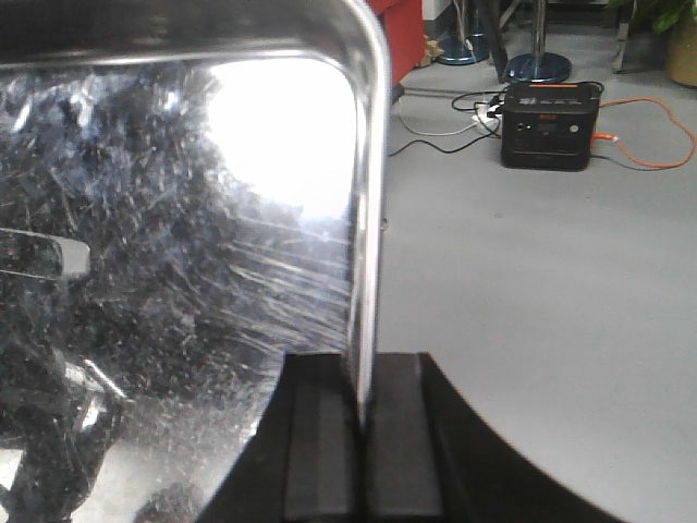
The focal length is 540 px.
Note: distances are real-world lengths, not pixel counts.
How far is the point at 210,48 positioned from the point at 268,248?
7.1 centimetres

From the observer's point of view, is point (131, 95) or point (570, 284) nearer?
point (131, 95)

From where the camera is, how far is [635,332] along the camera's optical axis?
1368 mm

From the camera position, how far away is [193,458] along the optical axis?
0.192 m

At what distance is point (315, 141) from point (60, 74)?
10.5 cm

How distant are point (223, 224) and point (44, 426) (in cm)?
10.9

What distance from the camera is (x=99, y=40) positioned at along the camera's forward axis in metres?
0.193

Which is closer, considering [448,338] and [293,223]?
[293,223]

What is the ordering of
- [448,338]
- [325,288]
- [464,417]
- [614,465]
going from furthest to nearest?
[448,338], [614,465], [325,288], [464,417]

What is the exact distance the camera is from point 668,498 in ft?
3.557

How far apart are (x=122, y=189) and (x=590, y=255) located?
1.640 meters

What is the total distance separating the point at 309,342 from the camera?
0.172m

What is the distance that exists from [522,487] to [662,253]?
71.85 inches

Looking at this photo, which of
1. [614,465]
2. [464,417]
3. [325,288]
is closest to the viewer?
[464,417]

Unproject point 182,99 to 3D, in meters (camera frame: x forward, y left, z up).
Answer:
(0.188, 0.057, 0.050)

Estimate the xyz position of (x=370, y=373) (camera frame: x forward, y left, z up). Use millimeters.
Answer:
(105, -4, -25)

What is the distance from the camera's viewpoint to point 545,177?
2.077 m

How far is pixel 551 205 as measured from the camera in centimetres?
185.8

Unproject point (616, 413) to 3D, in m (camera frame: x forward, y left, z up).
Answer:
(1.200, -0.591, -0.374)

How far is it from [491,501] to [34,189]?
0.202 meters

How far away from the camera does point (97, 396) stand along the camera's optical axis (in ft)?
0.677

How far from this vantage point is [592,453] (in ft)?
3.792

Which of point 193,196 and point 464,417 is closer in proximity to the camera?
point 464,417
